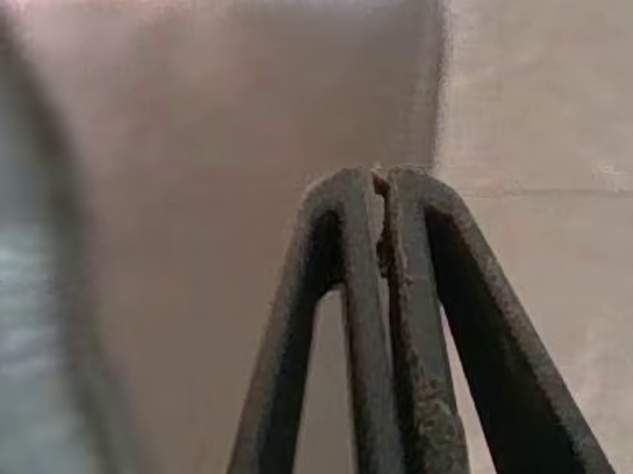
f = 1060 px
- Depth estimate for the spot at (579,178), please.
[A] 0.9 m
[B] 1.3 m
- B
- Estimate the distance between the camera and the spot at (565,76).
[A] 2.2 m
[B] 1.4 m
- B
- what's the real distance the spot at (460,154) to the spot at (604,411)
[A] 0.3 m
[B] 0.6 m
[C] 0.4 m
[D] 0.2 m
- C
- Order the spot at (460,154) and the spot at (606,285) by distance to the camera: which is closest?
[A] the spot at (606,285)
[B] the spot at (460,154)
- A
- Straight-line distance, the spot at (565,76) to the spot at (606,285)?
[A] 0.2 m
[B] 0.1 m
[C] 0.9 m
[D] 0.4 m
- D
